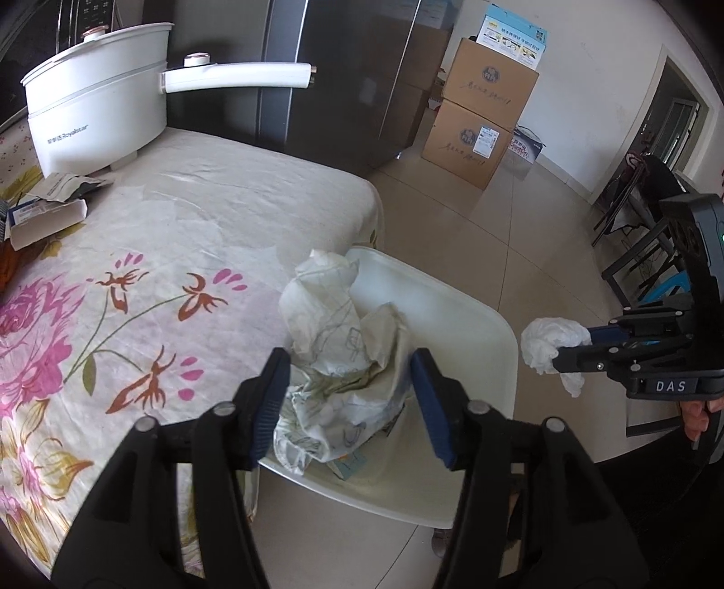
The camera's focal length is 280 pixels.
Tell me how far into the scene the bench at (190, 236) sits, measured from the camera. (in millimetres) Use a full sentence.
The bench at (190, 236) is at a depth of 188 mm.
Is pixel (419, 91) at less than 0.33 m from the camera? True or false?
false
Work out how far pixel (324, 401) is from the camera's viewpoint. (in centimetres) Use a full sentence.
The depth of pixel (324, 401) is 11.0 cm.
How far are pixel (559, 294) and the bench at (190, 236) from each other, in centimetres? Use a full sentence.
The vector from pixel (559, 294) to the bench at (190, 236) has a length of 103.2 cm.
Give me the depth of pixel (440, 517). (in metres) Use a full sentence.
The range from the camera to pixel (440, 517) is 0.142 m.
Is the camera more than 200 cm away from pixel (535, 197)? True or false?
false
